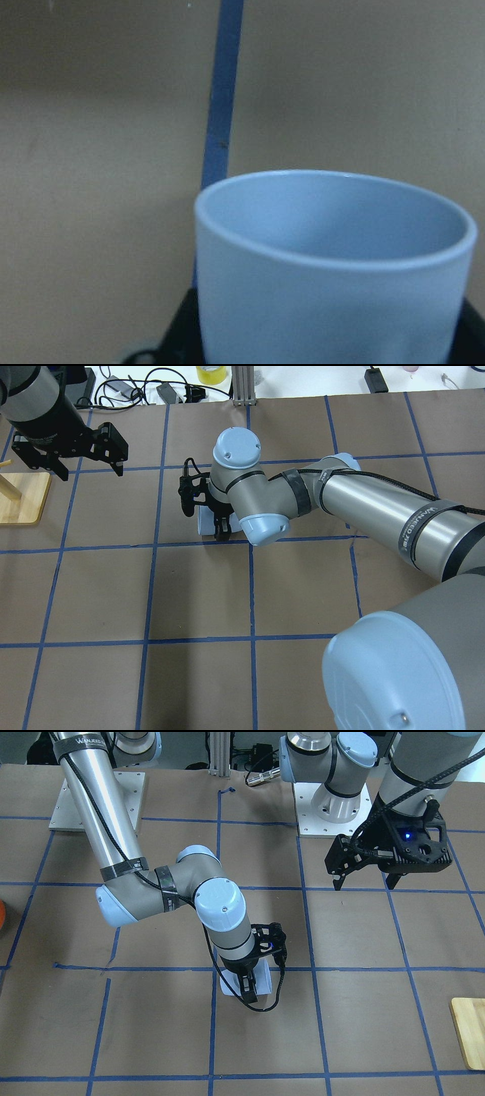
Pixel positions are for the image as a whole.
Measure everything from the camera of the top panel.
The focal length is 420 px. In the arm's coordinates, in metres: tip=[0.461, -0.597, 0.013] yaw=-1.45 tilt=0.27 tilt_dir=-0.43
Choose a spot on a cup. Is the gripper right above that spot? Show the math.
Cup: at (331, 274)
Where the gripper would land: (319, 300)
Error right in the picture: about -0.007 m (measured parallel to the ground, though from here the point appears right of the landing spot)
Error up in the picture: about 0.018 m
Picture right, in the arm's axes = (cos(yaw), sin(yaw)) = (cos(-1.45), sin(-1.45)) = (0.121, -0.993)
Picture up, in the arm's axes = (-sin(yaw), cos(yaw)) = (0.993, 0.121)
Move = error right * picture right + error up * picture up = -0.007 * (0.121, -0.993) + 0.018 * (0.993, 0.121) = (0.017, 0.009) m
Target = tip + move = (0.461, -0.597) + (0.017, 0.009) = (0.478, -0.588) m
Length of the move = sqrt(0.017^2 + 0.009^2) = 0.019 m
Lined up (within 0.02 m)? 0.019 < 0.02, so yes
